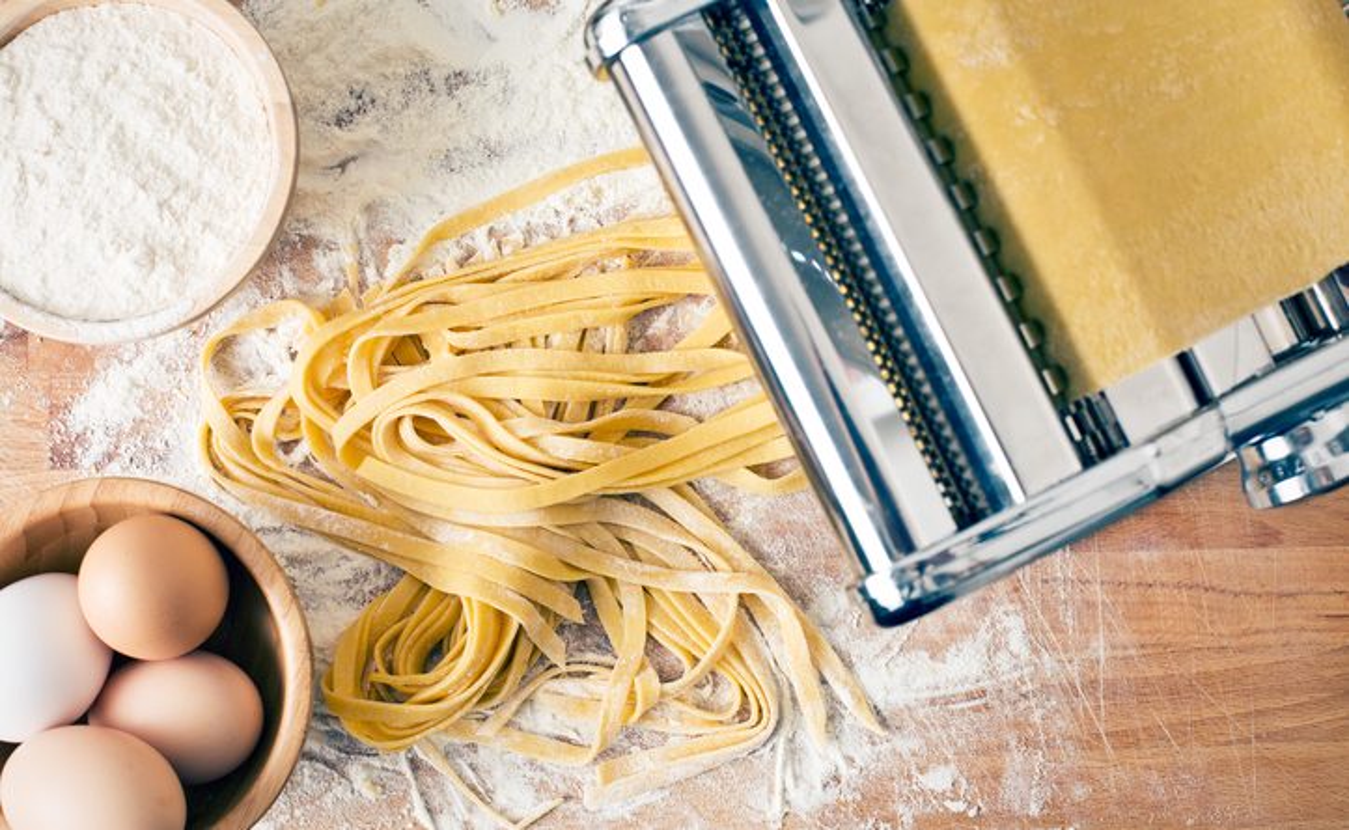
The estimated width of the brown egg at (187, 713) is 40 mm.
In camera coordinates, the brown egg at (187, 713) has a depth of 640 mm.
